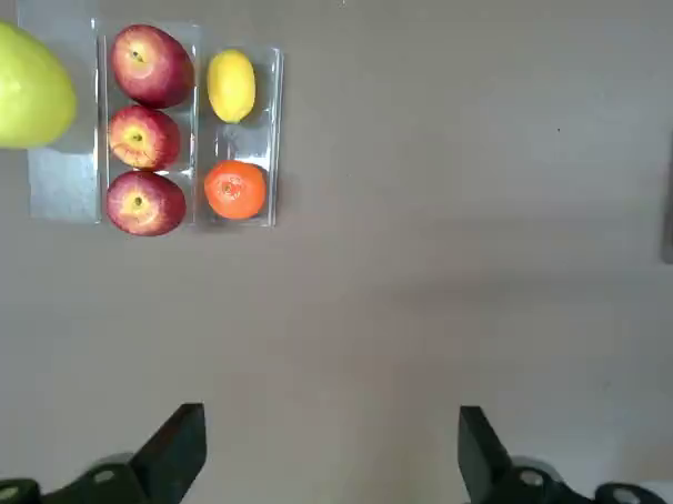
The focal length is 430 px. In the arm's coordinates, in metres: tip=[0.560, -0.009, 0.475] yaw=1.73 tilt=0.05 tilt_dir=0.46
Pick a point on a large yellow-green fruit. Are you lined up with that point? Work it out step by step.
Large yellow-green fruit: at (32, 90)
Where the gripper would land: (352, 252)
Offset right in the image ≈ -0.286 m
Offset up in the image ≈ 0.176 m
Image right, in the arm's axes = (cos(yaw), sin(yaw)) = (cos(1.73), sin(1.73)) = (-0.159, 0.987)
Image up, in the arm's axes = (-sin(yaw), cos(yaw)) = (-0.987, -0.159)
Move = offset right × image right + offset up × image up = -0.286 × (-0.159, 0.987) + 0.176 × (-0.987, -0.159) = (-0.128, -0.310) m
New position = tip + move = (0.560, -0.009) + (-0.128, -0.310) = (0.432, -0.319) m
Length of the move = √((-0.128)² + (-0.310)²) = 0.335 m
Lined up (within 0.02 m)? 0.335 ≥ 0.02, so no
